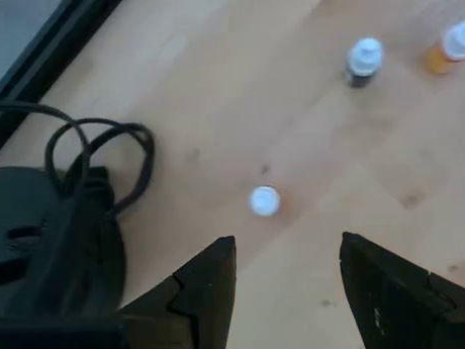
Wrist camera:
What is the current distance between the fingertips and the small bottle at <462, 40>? 6.0 in
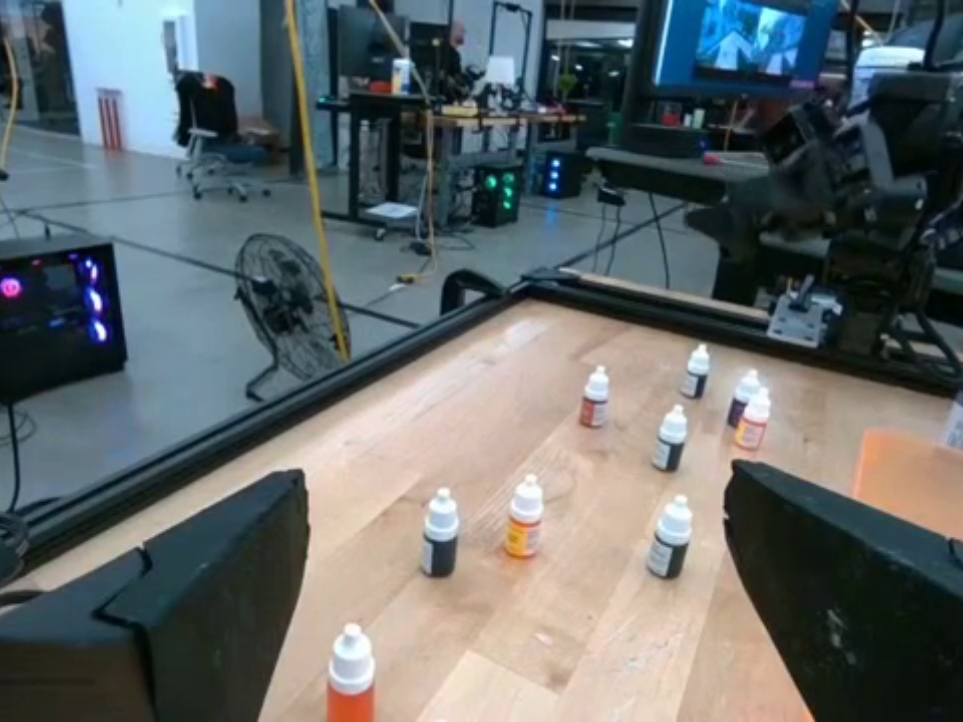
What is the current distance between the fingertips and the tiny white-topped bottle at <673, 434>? 14.9 in
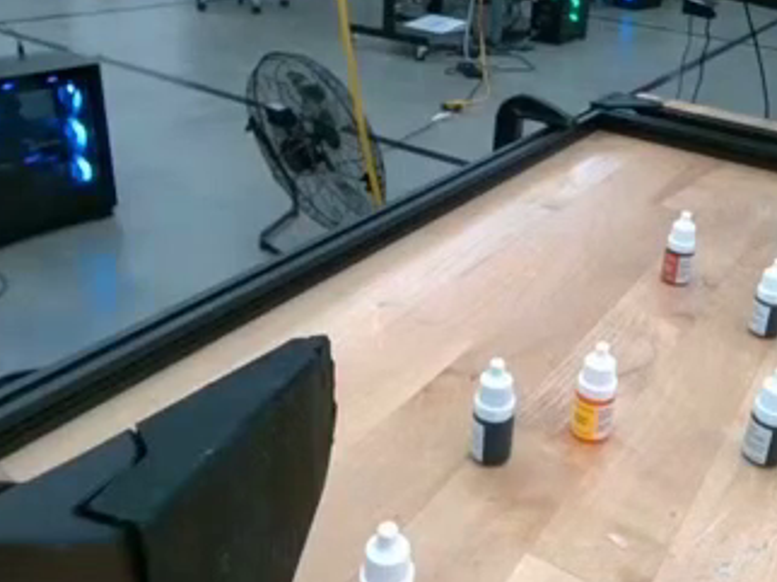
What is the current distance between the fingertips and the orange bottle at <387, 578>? 7.1 in
